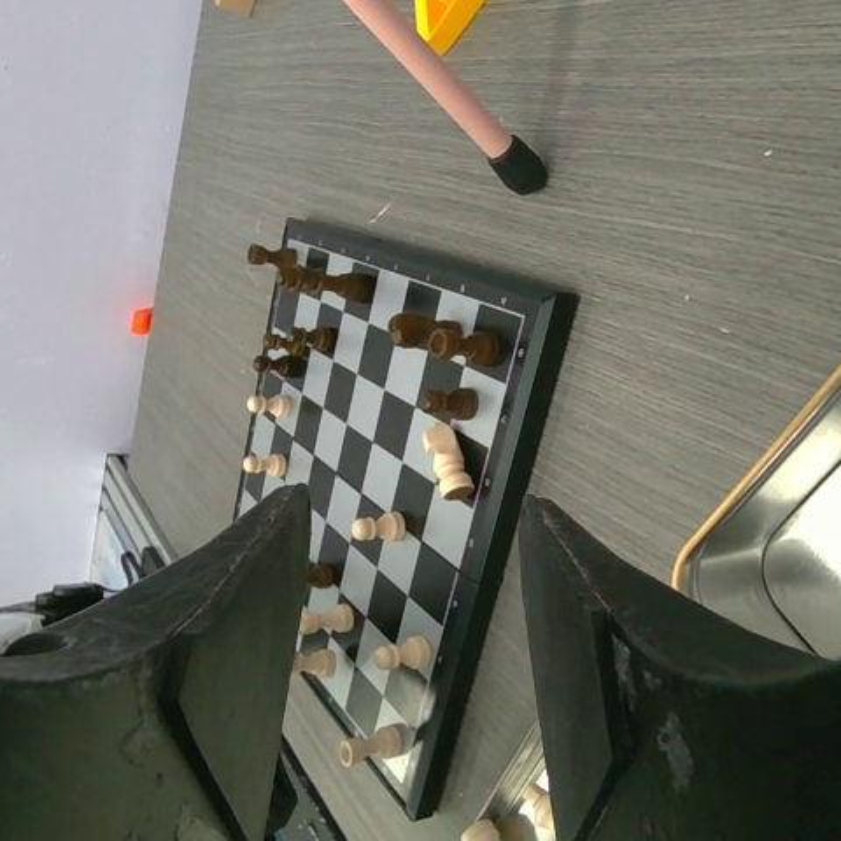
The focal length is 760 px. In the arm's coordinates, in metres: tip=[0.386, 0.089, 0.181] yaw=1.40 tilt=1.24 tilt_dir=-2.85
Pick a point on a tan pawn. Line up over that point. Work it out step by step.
Tan pawn: at (381, 745)
Going straight down, the gripper lands at: (744, 513)
Offset right in the picture ≈ -0.226 m
Offset up in the picture ≈ -0.121 m
Picture right, in the arm's axes = (cos(yaw), sin(yaw)) = (cos(1.40), sin(1.40)) = (0.170, 0.985)
Picture up, in the arm's axes = (-sin(yaw), cos(yaw)) = (-0.985, 0.170)
Move = offset right * picture right + offset up * picture up = -0.226 * (0.170, 0.985) + (-0.121) * (-0.985, 0.170) = (0.081, -0.243) m
Target = tip + move = (0.386, 0.089) + (0.081, -0.243) = (0.467, -0.154) m
Length of the move = sqrt(0.081^2 + (-0.243)^2) = 0.256 m
Lined up to begin with (within 0.02 m)? 0.256 >= 0.02, so no
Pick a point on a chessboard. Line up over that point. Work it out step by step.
Chessboard: at (386, 656)
Going straight down, the gripper lands at: (744, 513)
Offset right in the picture ≈ -0.214 m
Offset up in the picture ≈ -0.073 m
Picture right, in the arm's axes = (cos(yaw), sin(yaw)) = (cos(1.40), sin(1.40)) = (0.170, 0.985)
Picture up, in the arm's axes = (-sin(yaw), cos(yaw)) = (-0.985, 0.170)
Move = offset right * picture right + offset up * picture up = -0.214 * (0.170, 0.985) + (-0.073) * (-0.985, 0.170) = (0.036, -0.223) m
Target = tip + move = (0.386, 0.089) + (0.036, -0.223) = (0.422, -0.134) m
Length of the move = sqrt(0.036^2 + (-0.223)^2) = 0.226 m
Lined up to begin with (within 0.02 m)? 0.226 >= 0.02, so no
